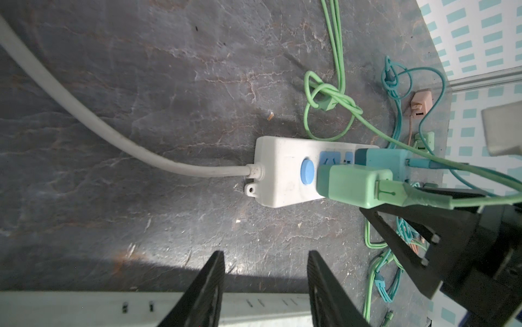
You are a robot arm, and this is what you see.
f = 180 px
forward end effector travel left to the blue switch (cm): 6.9
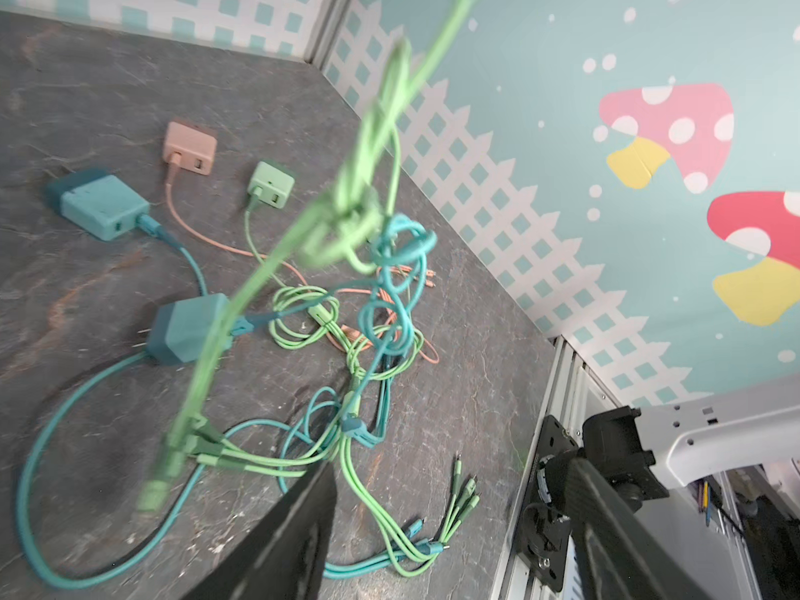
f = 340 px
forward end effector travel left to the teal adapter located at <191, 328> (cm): 15.5
